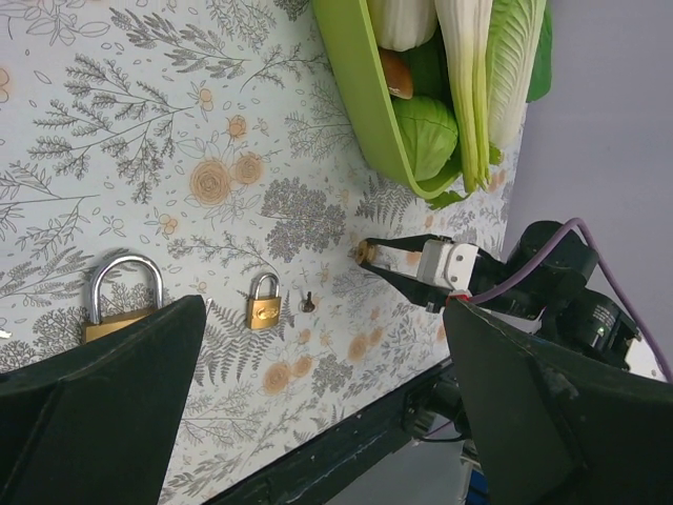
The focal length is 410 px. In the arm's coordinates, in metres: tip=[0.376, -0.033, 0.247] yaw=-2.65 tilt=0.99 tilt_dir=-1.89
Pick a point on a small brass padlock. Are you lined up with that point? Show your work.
Small brass padlock: pixel (263, 309)
Where the gripper would land, going straight down: (95, 224)
Gap right in the picture ≈ 0.142 m
Gap up in the picture ≈ -0.107 m
Picture right, in the arm's axes = (cos(yaw), sin(yaw)) = (cos(-2.65), sin(-2.65)) = (-0.882, -0.472)
Picture up, in the arm's axes = (-sin(yaw), cos(yaw)) = (0.472, -0.882)
Move = gap right × picture right + gap up × picture up = 0.142 × (-0.882, -0.472) + (-0.107) × (0.472, -0.882) = (-0.176, 0.027) m
Target = tip + move = (0.376, -0.033) + (-0.176, 0.027) = (0.200, -0.006) m
Distance to move = √((-0.176)² + 0.027²) = 0.178 m
Lined up (within 0.02 m)? 0.178 ≥ 0.02, so no
